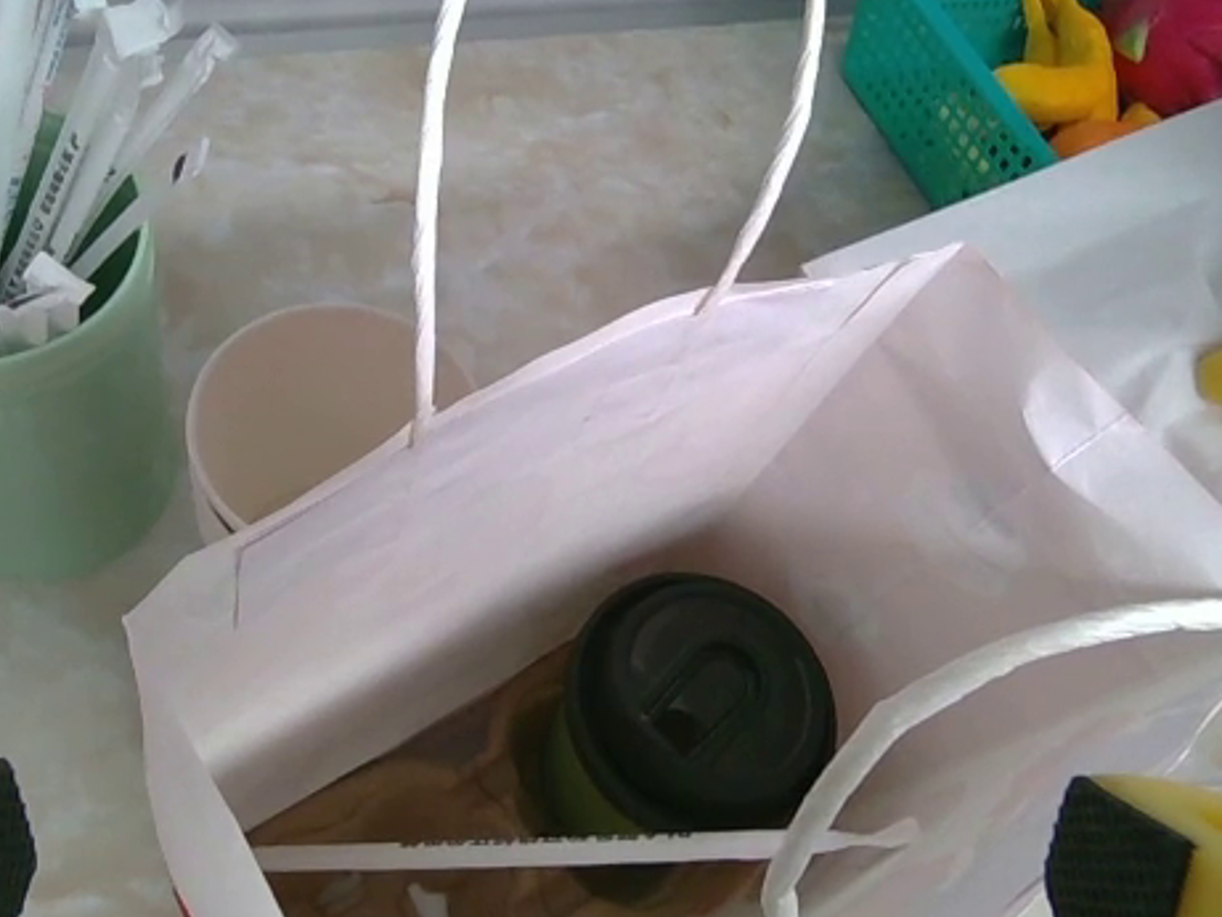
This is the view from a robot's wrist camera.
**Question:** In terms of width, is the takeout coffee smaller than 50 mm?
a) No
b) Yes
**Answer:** a)

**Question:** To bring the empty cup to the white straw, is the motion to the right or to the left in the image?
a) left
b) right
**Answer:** b)

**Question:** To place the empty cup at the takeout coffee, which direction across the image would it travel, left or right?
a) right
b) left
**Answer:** a)

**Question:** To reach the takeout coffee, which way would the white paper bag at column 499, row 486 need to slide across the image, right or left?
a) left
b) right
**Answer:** b)

